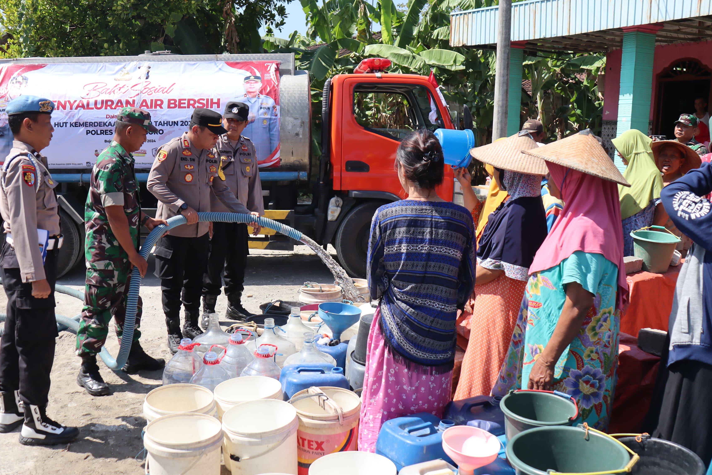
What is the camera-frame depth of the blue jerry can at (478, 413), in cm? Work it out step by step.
Edge pixels: (445, 408), (504, 423)
Real size across the line of sight ≈ 28.2 cm
Apparent size = √((504 − 445)² + (423 − 408)²) = 61 px
Focal length ≈ 610 px
Depth = focal length × real size ÷ apparent size = 610 × 28.2 ÷ 61 = 282.0 cm
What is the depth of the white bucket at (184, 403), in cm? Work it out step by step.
Edge pixels: (142, 408), (215, 402)
Real size across the line of sight ≈ 38.5 cm
Apparent size = √((215 − 142)² + (408 − 402)²) = 73 px
Depth = focal length × real size ÷ apparent size = 610 × 38.5 ÷ 73 = 321.7 cm
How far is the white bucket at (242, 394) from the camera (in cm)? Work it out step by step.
Edge pixels: (216, 401), (280, 382)
Real size across the line of sight ≈ 35.8 cm
Apparent size = √((280 − 216)² + (401 − 382)²) = 67 px
Depth = focal length × real size ÷ apparent size = 610 × 35.8 ÷ 67 = 325.9 cm
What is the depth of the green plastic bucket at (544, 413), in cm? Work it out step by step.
Edge pixels: (504, 418), (576, 400)
Real size across the line of sight ≈ 29.6 cm
Apparent size = √((576 − 504)² + (418 − 400)²) = 74 px
Depth = focal length × real size ÷ apparent size = 610 × 29.6 ÷ 74 = 244.0 cm
